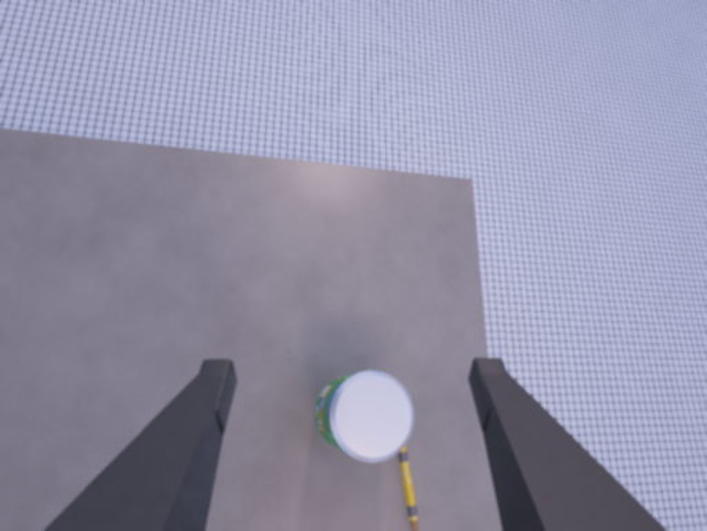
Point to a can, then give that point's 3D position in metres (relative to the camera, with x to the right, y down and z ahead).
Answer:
(365, 415), at (0.010, 0.126, 0.370)

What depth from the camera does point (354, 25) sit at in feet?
4.88

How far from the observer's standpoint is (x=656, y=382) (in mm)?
1332

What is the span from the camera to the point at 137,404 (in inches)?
17.12

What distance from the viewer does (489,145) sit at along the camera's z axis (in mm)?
1460

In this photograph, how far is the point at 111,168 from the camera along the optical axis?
49.8cm

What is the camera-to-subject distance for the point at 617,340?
134.6 centimetres

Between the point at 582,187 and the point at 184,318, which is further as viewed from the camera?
the point at 582,187

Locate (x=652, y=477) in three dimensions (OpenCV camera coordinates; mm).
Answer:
(844, 598, 1240)

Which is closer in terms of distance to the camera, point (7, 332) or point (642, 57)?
point (7, 332)

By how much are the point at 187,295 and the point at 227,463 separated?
0.18 m

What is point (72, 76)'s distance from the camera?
1228 mm

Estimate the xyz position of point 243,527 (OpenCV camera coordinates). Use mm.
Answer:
(-106, 252, 423)

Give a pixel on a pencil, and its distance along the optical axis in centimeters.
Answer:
[408, 488], 45.5 centimeters

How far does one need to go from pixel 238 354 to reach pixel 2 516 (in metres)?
0.24

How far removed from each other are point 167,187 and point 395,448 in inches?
14.71

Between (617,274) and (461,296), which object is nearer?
(461,296)

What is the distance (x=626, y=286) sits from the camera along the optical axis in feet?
4.63

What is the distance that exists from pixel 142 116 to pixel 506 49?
126.3 cm
